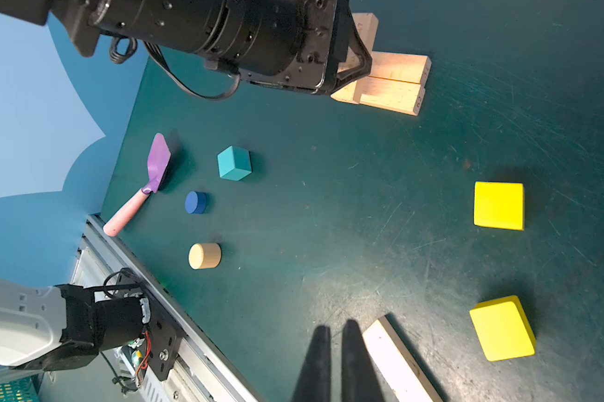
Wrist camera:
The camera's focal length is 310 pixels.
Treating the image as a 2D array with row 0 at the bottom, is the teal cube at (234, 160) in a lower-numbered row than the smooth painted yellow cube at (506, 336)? no
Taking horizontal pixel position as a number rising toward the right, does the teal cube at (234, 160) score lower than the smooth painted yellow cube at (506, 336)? yes
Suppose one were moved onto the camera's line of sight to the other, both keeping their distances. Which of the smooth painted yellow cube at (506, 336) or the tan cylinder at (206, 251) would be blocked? the tan cylinder
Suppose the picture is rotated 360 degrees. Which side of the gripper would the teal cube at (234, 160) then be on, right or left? left
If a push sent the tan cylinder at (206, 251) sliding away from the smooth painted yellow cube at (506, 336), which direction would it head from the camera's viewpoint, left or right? left
